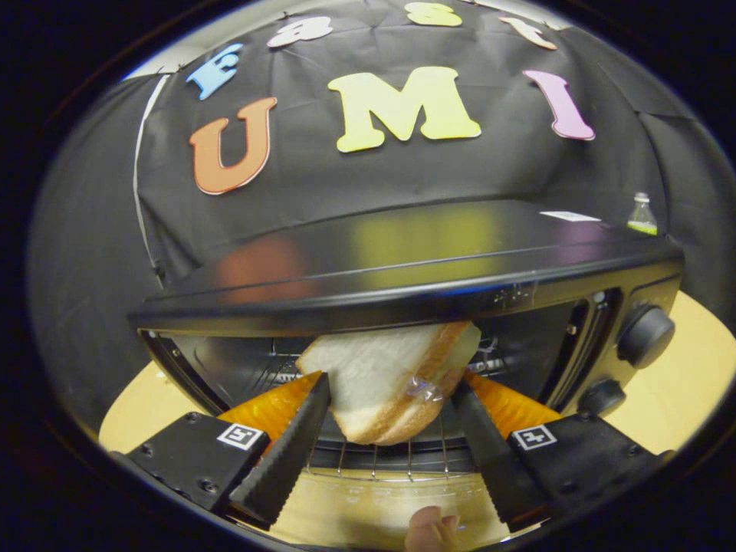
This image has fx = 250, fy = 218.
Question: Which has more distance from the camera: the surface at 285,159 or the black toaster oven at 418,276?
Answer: The surface at 285,159.

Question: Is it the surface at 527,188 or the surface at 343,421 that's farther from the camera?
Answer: The surface at 527,188.

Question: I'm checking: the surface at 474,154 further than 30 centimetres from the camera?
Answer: Yes.

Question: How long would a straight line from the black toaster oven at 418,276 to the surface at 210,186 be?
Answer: About 73.2 centimetres.

